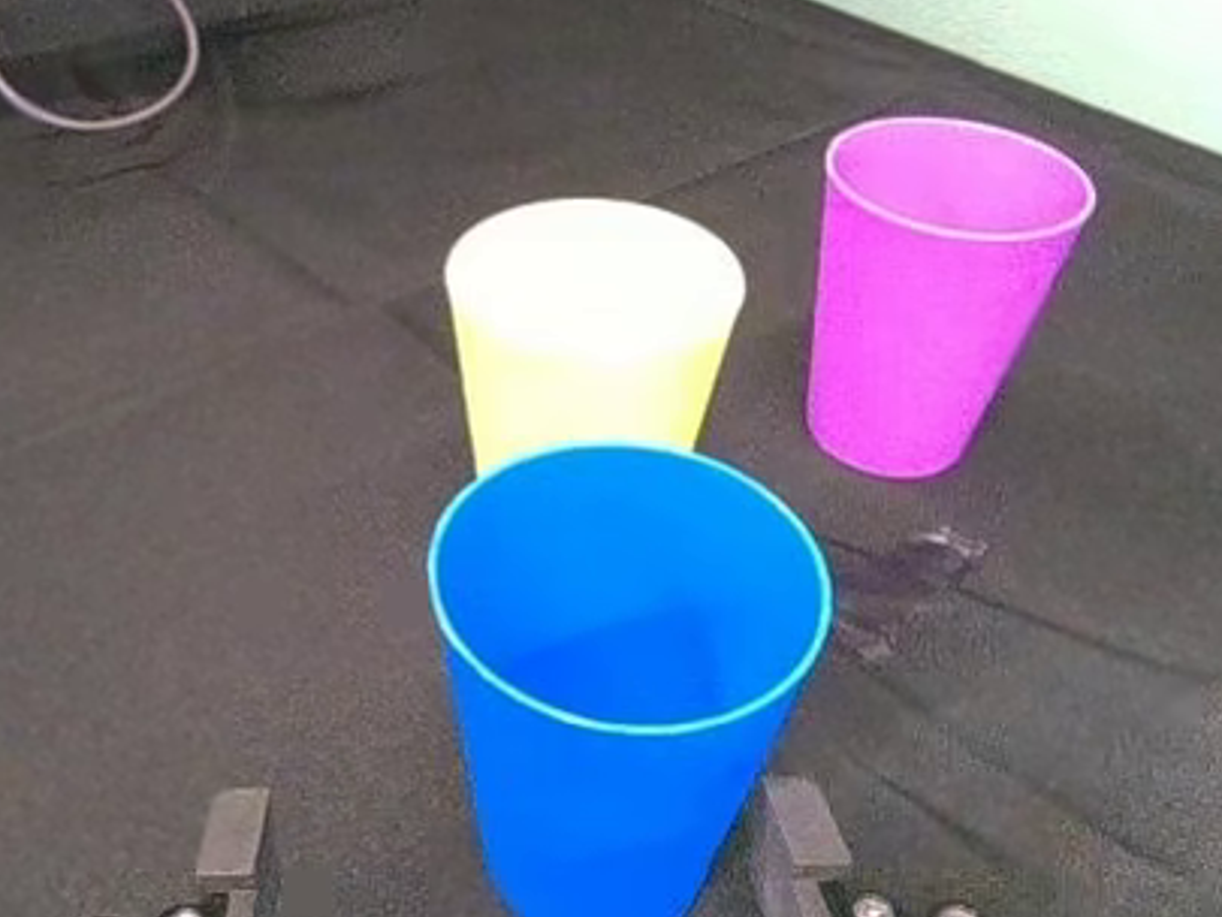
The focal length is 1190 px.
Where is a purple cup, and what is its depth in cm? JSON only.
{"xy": [976, 206], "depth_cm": 31.8}
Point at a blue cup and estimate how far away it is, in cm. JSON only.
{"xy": [632, 598], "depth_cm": 23.0}
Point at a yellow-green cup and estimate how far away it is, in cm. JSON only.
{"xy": [592, 306], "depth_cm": 28.0}
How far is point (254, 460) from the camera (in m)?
0.34
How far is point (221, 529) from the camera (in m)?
0.31
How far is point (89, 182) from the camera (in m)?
0.47
